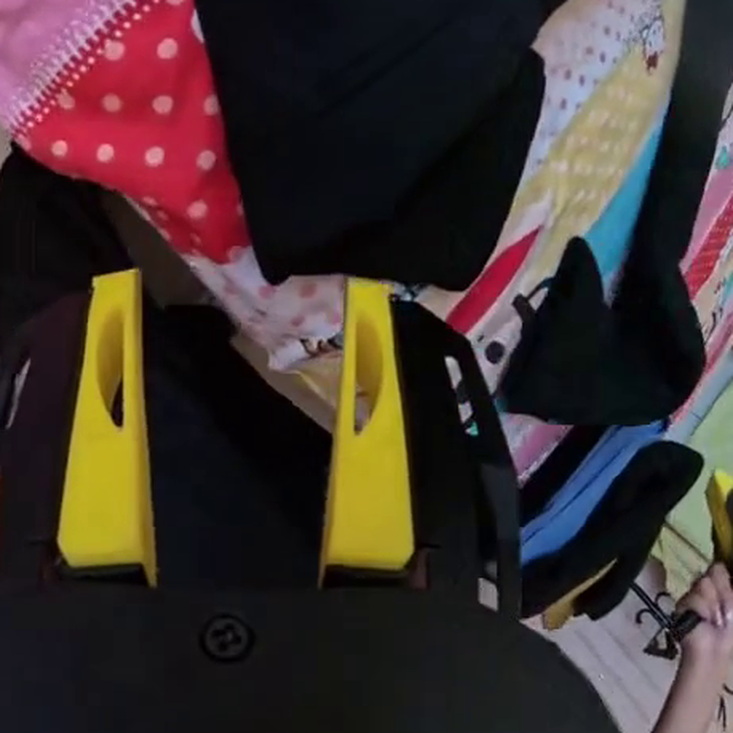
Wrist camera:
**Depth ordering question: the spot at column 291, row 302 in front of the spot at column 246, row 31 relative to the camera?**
No

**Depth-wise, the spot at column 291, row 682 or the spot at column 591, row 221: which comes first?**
The spot at column 291, row 682

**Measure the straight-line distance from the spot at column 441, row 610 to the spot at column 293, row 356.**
7.9 inches

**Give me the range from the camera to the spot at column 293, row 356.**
9.8 inches

